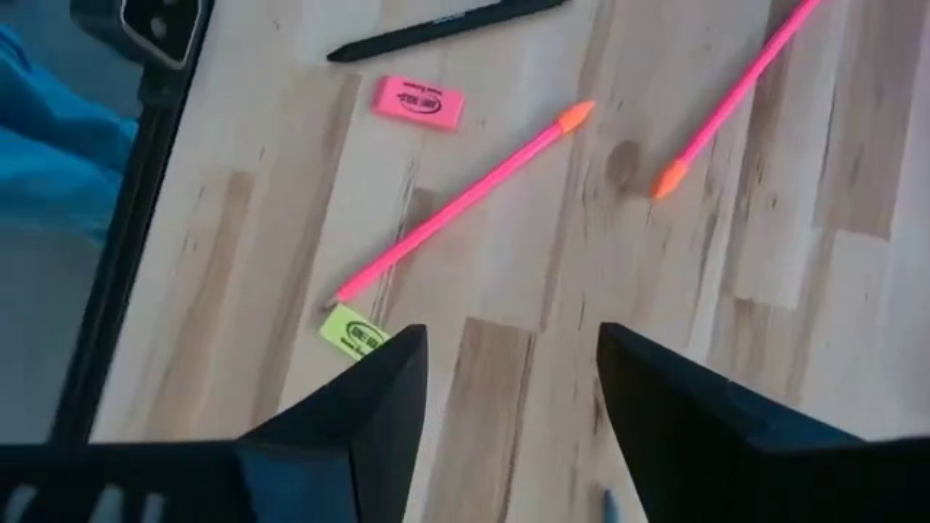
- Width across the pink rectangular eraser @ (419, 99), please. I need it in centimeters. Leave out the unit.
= 2.1
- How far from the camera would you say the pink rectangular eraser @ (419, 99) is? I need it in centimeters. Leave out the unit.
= 26.0
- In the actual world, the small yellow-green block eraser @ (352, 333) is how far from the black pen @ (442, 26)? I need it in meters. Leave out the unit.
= 0.177
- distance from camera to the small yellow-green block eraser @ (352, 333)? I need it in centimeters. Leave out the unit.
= 25.0
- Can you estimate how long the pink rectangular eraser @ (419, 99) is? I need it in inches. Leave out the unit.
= 2.0
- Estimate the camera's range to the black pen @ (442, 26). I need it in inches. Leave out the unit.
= 10.4
